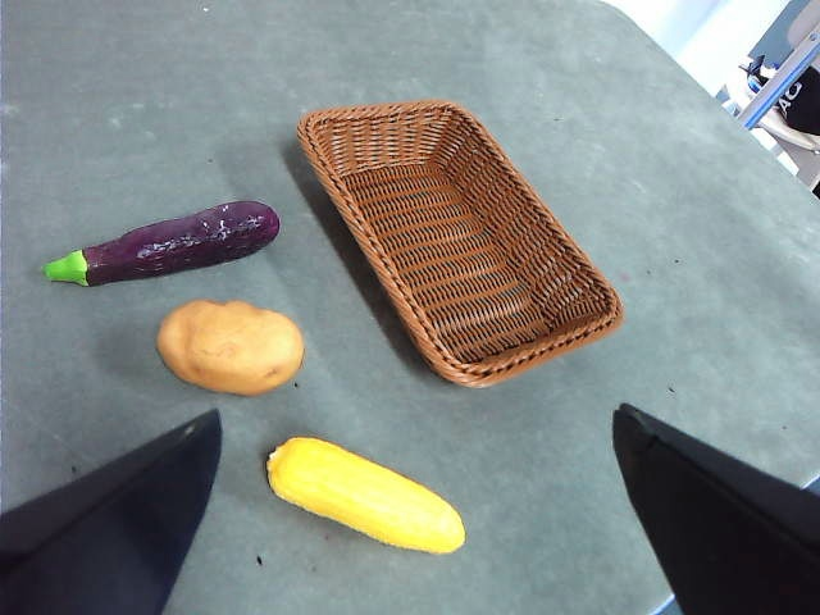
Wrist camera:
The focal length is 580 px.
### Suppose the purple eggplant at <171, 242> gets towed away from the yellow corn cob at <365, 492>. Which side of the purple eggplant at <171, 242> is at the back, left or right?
Right

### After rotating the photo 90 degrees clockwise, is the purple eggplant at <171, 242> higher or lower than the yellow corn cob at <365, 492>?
Higher

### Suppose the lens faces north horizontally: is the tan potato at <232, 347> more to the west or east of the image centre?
West

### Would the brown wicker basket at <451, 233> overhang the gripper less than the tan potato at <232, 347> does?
No

